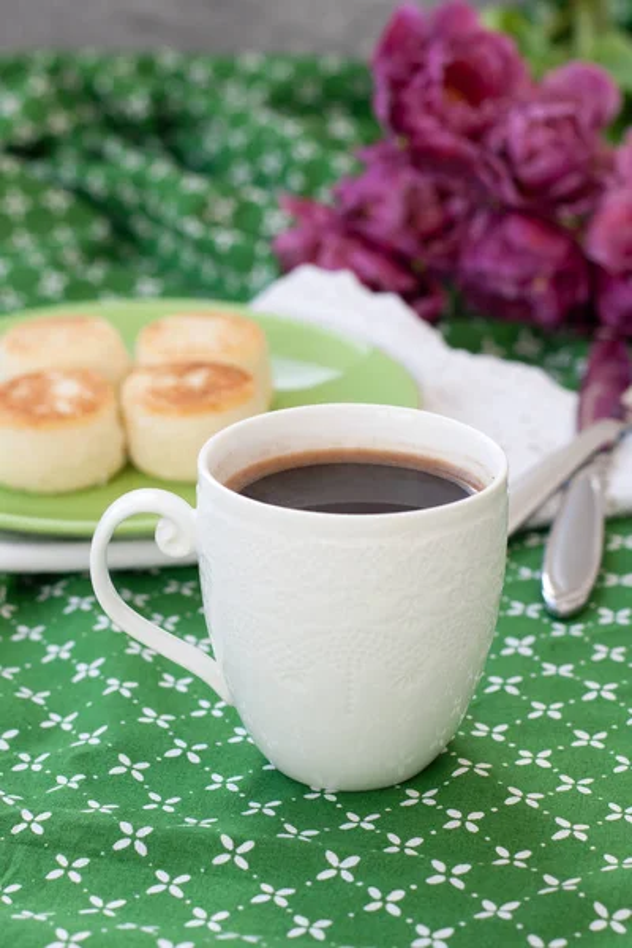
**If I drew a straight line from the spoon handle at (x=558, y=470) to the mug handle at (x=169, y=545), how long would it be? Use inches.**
8.3in.

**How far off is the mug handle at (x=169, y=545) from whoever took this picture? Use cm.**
53.6cm.

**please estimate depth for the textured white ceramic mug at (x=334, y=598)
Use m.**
0.504m.

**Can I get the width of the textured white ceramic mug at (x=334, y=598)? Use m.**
0.101m.

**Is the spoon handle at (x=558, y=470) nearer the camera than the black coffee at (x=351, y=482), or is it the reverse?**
The black coffee.

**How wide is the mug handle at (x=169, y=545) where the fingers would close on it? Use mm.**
31mm.

